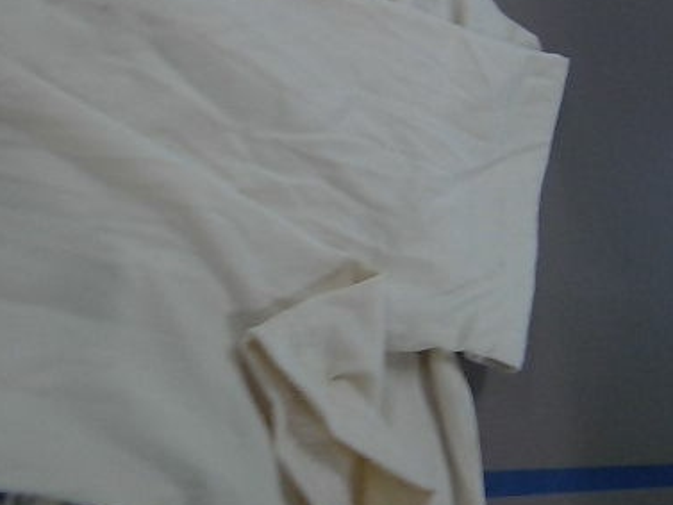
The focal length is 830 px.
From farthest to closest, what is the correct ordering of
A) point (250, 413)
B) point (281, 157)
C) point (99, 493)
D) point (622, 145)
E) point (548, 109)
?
point (622, 145) → point (548, 109) → point (281, 157) → point (250, 413) → point (99, 493)

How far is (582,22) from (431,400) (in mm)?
219

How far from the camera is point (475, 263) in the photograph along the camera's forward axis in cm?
32.6

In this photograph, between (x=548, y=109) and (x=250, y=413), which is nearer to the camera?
(x=250, y=413)

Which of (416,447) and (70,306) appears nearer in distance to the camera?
(70,306)

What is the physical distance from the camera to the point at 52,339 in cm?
23.4

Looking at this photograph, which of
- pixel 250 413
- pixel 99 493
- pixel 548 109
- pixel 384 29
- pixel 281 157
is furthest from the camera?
pixel 548 109

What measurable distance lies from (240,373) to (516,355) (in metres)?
0.11

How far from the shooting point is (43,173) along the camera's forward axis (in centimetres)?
24.0

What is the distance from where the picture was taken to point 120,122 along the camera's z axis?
0.844 feet

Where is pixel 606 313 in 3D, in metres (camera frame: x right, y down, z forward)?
(0.123, 0.028, 0.383)

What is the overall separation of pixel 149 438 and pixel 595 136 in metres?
0.27

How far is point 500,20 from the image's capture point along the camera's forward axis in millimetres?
376

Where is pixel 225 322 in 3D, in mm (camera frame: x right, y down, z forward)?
(-35, 22, 265)

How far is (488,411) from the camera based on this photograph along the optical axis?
1.081 ft

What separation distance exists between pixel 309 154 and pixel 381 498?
0.387 feet

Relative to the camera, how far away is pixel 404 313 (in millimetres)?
299

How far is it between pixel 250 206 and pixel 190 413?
7.0 cm

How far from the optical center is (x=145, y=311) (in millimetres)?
251

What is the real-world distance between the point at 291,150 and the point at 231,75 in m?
0.03

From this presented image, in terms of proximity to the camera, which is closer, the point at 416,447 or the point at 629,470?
the point at 416,447

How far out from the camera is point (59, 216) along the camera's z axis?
0.789 feet

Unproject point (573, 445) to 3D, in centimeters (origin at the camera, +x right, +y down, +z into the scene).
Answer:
(9.9, 8.0, 35.5)
